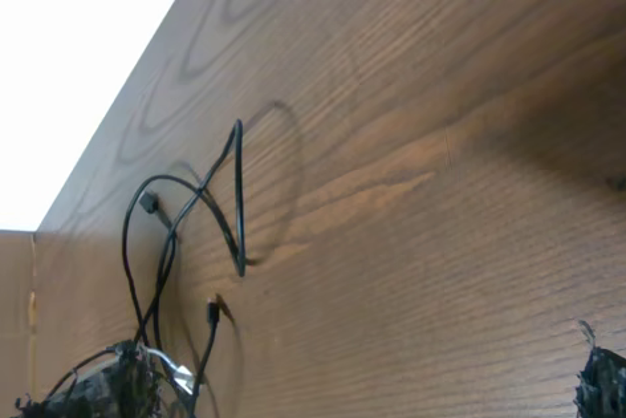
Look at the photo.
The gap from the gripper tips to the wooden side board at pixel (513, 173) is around 14.2 cm.
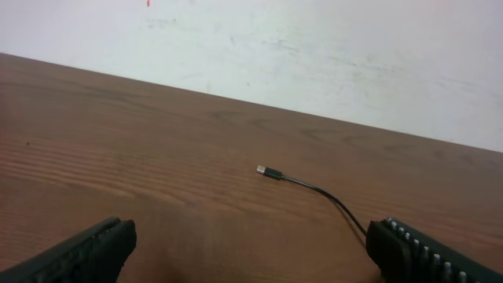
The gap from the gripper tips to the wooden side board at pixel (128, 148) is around 33.7 cm.
